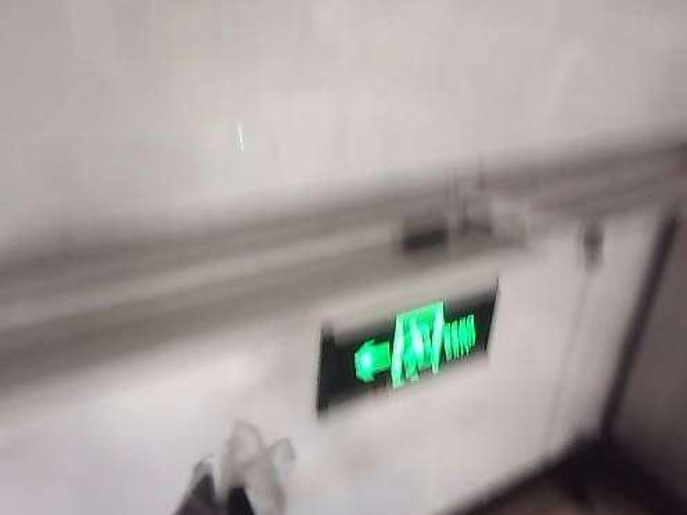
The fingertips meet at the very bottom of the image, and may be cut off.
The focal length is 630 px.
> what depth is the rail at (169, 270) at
The depth is 389 mm.
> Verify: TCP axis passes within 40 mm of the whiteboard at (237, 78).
yep
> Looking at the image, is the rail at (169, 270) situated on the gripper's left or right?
Left for the rail at (169, 270).
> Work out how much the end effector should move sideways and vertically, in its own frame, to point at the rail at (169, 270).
It's 60 mm left and 124 mm down in the gripper's frame.
